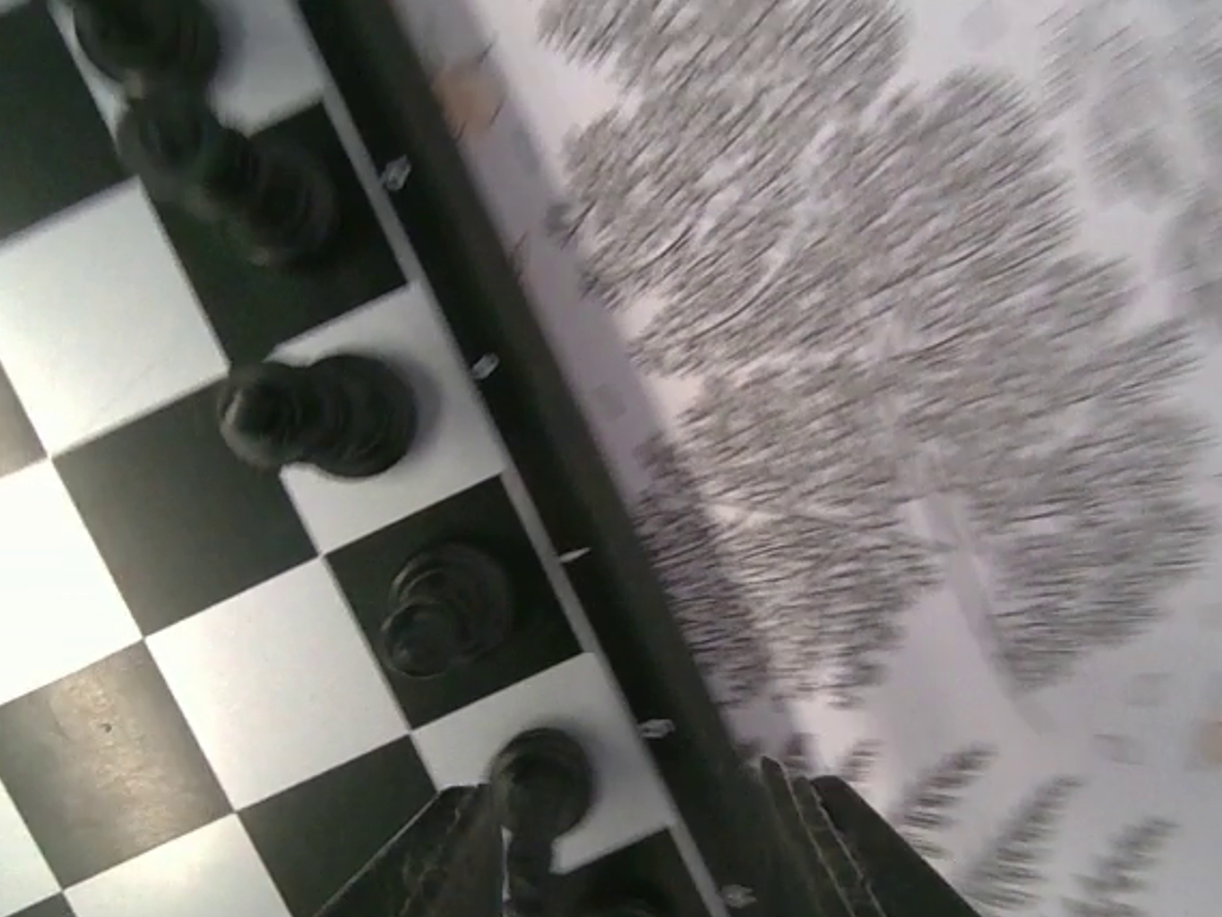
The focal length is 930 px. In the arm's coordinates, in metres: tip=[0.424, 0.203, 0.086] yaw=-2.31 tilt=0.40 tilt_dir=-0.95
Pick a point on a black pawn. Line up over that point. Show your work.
Black pawn: at (323, 413)
Going straight down, the gripper lands at: (627, 701)
Gap right in the picture: about -0.037 m
Gap up in the picture: about 0.045 m
Picture right, in the arm's axes = (cos(yaw), sin(yaw)) = (cos(-2.31), sin(-2.31)) = (-0.674, -0.739)
Picture up, in the arm's axes = (-sin(yaw), cos(yaw)) = (0.739, -0.674)
Move = gap right * picture right + gap up * picture up = -0.037 * (-0.674, -0.739) + 0.045 * (0.739, -0.674) = (0.058, -0.003) m
New position = tip + move = (0.424, 0.203) + (0.058, -0.003) = (0.482, 0.200) m
Length of the move = sqrt(0.058^2 + (-0.003)^2) = 0.058 m
Lined up to begin with (within 0.02 m)? 0.058 >= 0.02, so no
